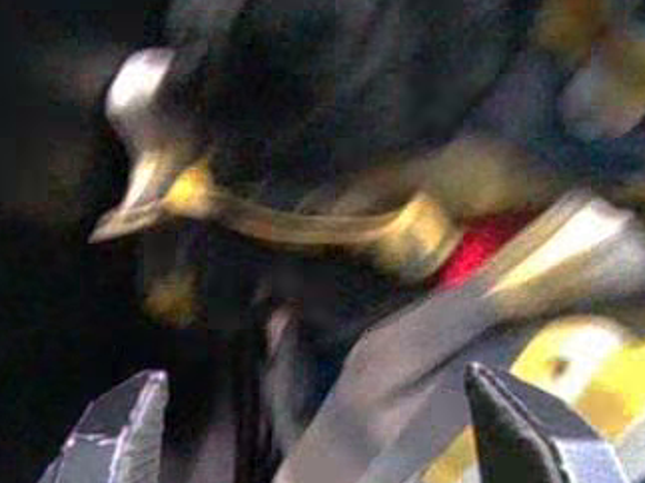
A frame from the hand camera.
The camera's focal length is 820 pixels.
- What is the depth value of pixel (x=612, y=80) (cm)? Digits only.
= 27
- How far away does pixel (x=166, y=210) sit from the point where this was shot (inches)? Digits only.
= 13
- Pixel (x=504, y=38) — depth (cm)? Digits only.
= 27
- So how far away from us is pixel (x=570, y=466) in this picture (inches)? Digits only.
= 3
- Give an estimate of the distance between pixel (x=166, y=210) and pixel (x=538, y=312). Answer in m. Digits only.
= 0.15
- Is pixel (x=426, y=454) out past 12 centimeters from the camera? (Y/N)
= Y
